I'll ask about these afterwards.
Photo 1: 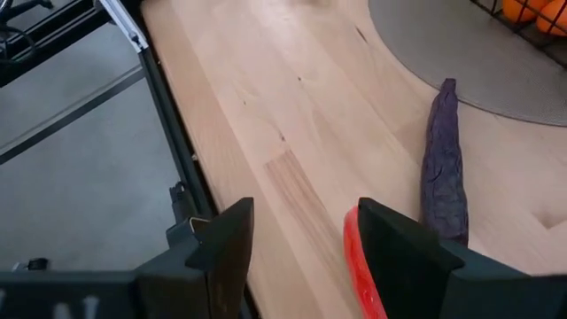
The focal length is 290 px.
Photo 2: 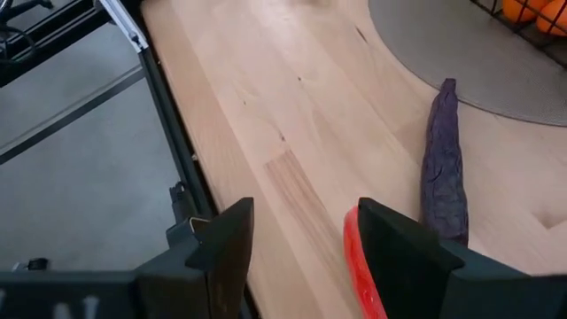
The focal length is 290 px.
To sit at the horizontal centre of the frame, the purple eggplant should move left.
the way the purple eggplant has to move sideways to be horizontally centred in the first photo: left.
